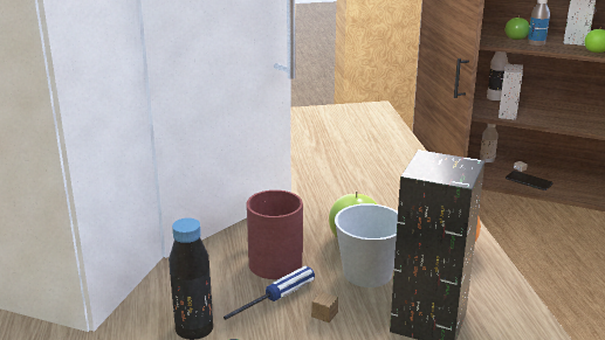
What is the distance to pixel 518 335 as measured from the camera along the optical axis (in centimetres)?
83.0

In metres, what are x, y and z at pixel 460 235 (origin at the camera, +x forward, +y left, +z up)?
(0.745, -0.159, -0.066)

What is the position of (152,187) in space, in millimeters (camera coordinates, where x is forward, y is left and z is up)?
(909, 190, -22)

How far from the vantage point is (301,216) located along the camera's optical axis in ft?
2.980

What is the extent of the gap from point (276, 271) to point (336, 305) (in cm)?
10.0

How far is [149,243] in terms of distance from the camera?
0.922m

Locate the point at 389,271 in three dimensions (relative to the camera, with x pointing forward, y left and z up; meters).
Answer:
(0.906, -0.106, -0.126)

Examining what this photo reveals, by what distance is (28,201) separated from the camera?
768 millimetres

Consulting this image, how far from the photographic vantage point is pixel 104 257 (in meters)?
0.825

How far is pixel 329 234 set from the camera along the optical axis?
1.021 m

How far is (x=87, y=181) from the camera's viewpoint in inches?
30.23

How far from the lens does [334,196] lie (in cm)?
111.8

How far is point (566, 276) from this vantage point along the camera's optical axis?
2.181 meters
